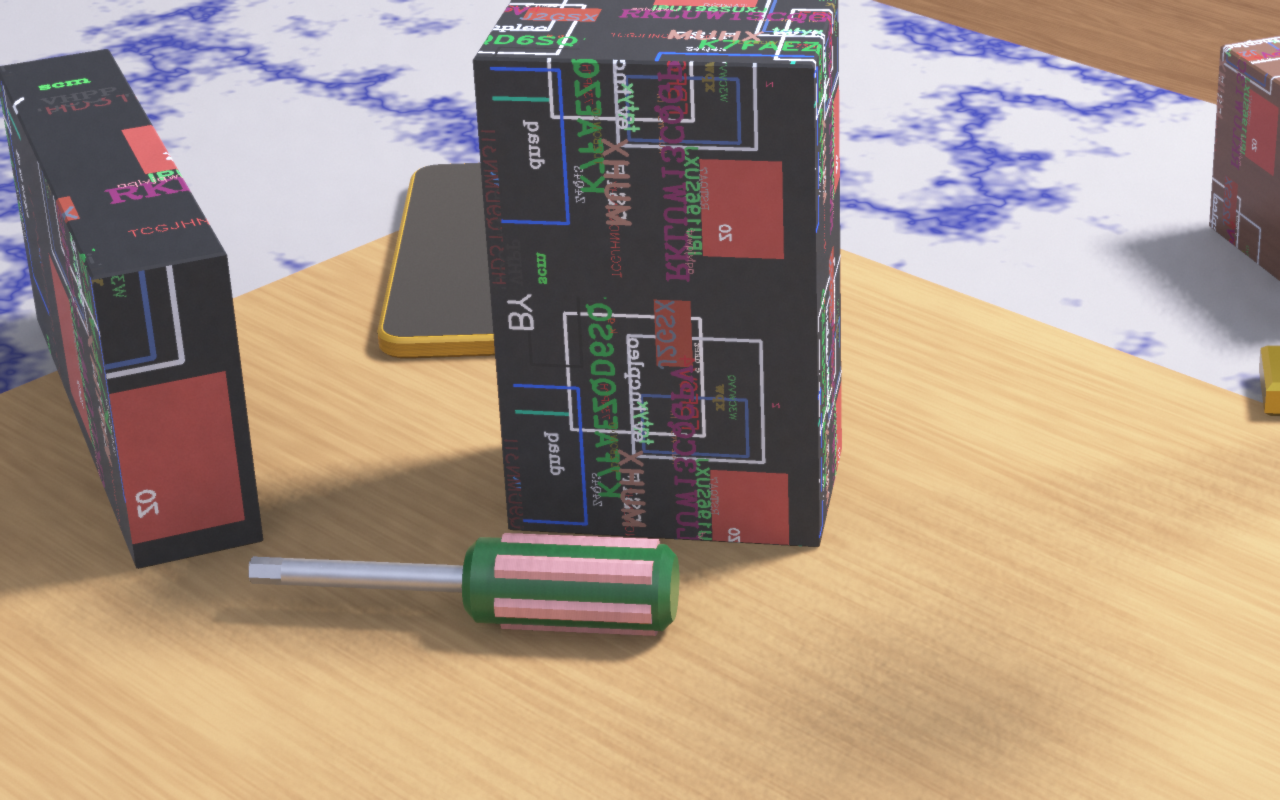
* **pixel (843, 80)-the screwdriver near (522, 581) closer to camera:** the screwdriver near (522, 581)
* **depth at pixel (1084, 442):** 32.9 in
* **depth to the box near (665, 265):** 29.6 in
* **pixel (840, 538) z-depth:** 31.1 in
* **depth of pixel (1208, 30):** 115.8 in
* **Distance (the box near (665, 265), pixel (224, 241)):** 11.8 in
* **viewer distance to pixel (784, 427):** 30.3 in
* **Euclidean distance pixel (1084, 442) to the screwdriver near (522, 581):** 7.9 in
